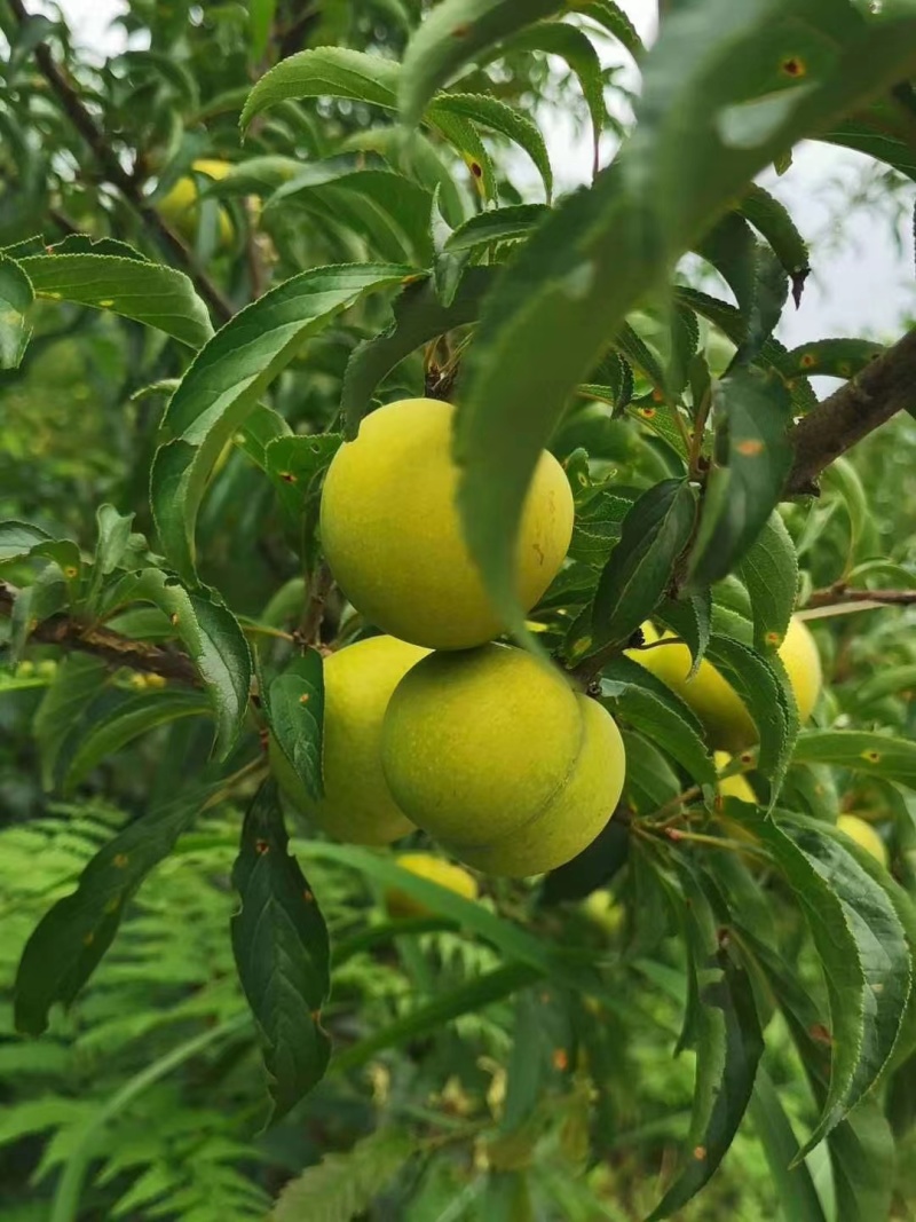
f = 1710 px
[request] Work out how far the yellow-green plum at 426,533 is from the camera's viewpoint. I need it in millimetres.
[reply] 308 millimetres.
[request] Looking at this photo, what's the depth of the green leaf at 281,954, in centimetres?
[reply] 37.9 centimetres.
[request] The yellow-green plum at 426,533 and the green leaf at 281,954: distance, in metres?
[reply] 0.120 metres.
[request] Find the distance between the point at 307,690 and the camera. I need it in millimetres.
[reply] 344 millimetres.
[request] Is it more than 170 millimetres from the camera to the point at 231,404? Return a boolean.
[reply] True
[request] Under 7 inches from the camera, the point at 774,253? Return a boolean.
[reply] False
